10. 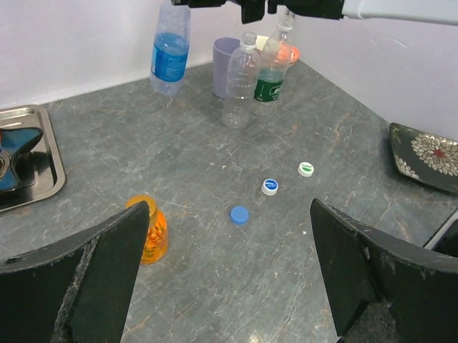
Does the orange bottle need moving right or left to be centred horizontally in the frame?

right

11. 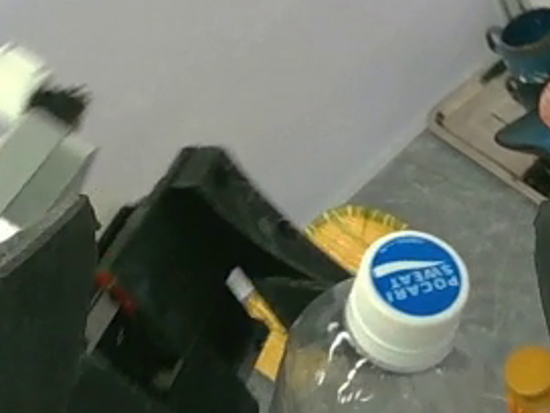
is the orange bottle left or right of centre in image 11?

right

